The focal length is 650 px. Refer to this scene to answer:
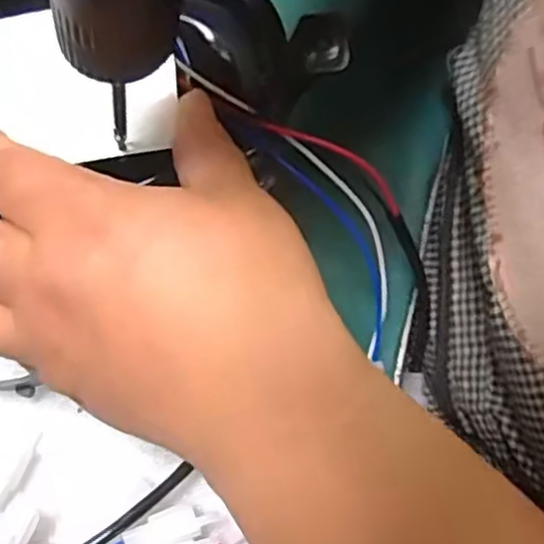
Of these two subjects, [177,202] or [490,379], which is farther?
[490,379]

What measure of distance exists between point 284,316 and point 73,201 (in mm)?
68

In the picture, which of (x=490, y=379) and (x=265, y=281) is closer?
(x=265, y=281)

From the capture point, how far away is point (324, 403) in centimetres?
17.4

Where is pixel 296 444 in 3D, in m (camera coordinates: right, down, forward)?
(0.006, 0.046, 0.172)

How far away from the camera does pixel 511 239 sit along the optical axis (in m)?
0.26

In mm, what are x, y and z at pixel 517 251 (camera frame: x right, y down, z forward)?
(81, -4, 251)

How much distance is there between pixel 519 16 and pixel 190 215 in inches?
5.54

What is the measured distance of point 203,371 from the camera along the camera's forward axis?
174mm

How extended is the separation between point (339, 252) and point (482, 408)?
0.09 metres

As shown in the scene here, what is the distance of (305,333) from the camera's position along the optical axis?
0.18 meters

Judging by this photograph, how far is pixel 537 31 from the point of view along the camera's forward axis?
246 mm

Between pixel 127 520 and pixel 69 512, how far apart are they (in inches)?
1.24

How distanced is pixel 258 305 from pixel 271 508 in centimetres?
5.6

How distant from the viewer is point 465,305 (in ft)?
1.02

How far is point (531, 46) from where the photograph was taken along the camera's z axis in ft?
0.82

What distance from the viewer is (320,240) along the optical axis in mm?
304

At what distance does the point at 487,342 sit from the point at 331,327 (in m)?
0.14

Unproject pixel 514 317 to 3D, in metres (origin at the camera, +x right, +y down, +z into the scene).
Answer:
(0.081, 0.018, 0.249)

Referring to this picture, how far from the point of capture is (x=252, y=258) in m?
0.18
